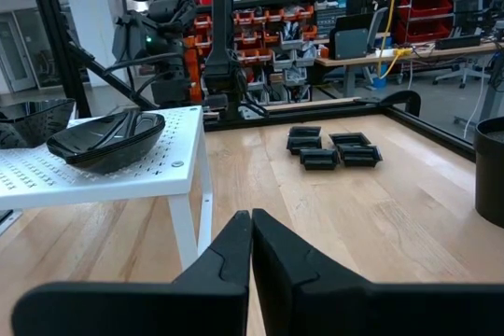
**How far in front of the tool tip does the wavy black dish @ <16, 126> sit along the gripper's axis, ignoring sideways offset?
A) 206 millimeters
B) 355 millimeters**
A) 206 millimeters

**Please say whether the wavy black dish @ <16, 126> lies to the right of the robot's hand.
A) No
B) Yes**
A) No

